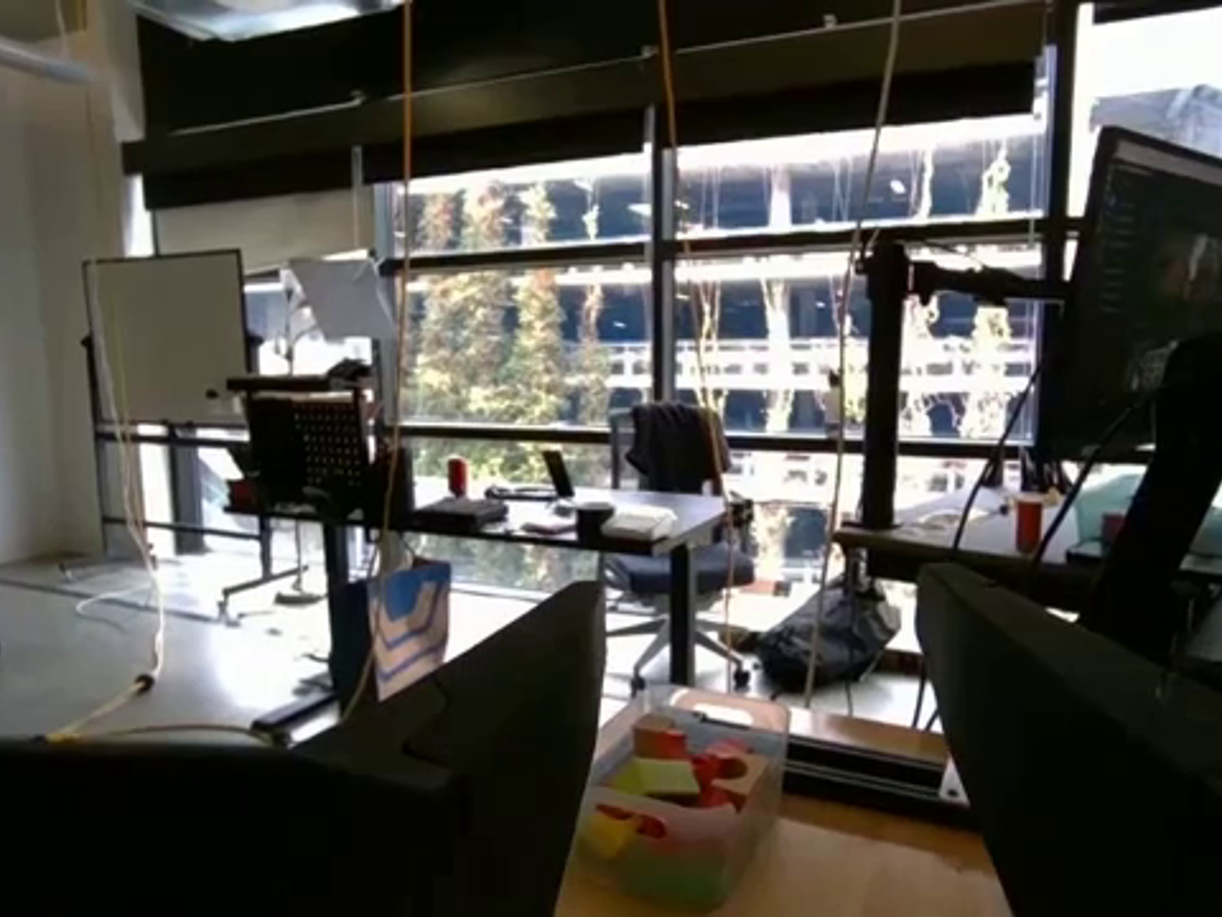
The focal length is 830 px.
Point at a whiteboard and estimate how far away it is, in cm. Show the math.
Pixel: (161, 301)
Edges: (162, 258), (174, 421)
Apparent size = √((174 - 162)² + (421 - 258)²) = 163 px
Real size ≈ 71.1 cm
Distance from the camera = focal length × real size / apparent size = 830 × 71.1 / 163 = 362.0 cm
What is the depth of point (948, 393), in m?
3.22
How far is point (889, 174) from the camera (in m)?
3.28
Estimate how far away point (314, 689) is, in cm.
318.1
